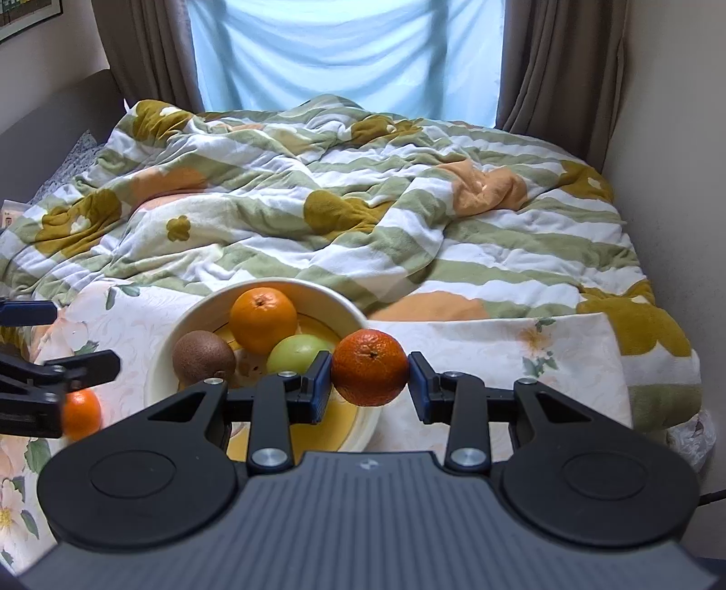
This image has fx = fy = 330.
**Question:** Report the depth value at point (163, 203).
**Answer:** around 719 millimeters

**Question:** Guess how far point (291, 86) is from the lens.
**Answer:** around 1262 millimeters

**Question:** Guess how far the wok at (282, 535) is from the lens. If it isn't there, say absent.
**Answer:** absent

